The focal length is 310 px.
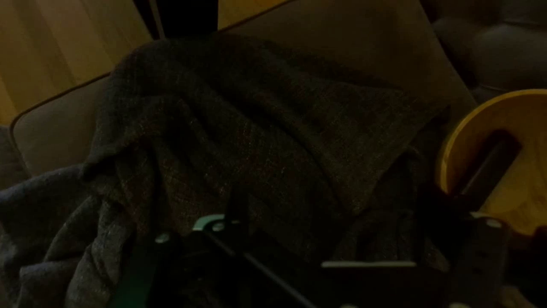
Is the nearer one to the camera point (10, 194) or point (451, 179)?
point (10, 194)

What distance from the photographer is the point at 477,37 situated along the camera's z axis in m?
0.61

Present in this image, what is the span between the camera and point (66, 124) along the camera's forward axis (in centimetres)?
48.8

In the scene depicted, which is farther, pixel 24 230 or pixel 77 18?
pixel 77 18

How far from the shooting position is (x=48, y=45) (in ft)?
3.90

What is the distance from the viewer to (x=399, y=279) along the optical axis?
0.09 m

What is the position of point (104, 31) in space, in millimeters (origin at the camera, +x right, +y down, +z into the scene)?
(-665, -488, 1224)

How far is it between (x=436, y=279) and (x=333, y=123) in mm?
427

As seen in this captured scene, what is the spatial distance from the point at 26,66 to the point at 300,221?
1.26m

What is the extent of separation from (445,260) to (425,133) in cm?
22.8

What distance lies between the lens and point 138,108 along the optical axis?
463 mm

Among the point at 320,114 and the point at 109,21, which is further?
the point at 109,21

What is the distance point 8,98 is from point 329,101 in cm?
123.4

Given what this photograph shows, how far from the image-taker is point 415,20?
0.64 m

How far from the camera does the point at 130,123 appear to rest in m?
0.44

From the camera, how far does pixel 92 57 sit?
120.0cm

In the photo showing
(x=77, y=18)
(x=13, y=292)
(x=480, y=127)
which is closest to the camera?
(x=13, y=292)

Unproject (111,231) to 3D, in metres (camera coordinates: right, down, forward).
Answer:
(-0.211, 0.097, 0.404)

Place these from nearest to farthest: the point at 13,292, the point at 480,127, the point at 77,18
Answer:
the point at 13,292, the point at 480,127, the point at 77,18

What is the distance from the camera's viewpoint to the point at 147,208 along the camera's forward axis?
0.42 m

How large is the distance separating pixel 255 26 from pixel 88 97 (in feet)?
1.02

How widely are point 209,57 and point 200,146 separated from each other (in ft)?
0.55

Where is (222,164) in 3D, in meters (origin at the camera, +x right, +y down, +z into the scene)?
(-0.073, 0.012, 0.435)
